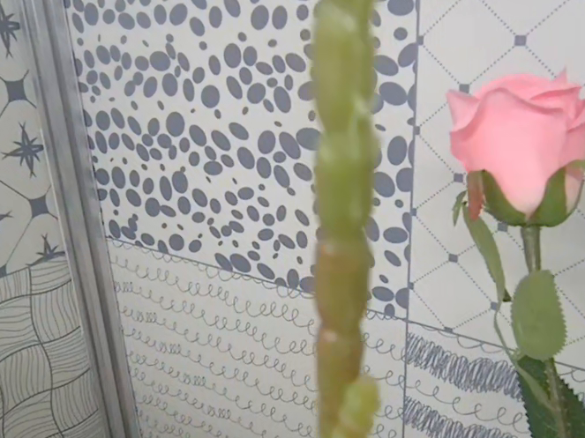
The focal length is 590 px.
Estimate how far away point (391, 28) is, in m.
0.407
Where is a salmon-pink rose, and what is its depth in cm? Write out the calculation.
Position in the image: (522, 122)
Edge pixels: (477, 89), (567, 164)
Apparent size = √((567 − 477)² + (164 − 89)²) = 117 px
Physical size ≈ 4.4 cm
Distance from the camera = focal length × physical size ÷ apparent size = 590 × 4.4 ÷ 117 = 22.2 cm
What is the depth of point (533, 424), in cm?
25.7
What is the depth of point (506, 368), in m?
0.437
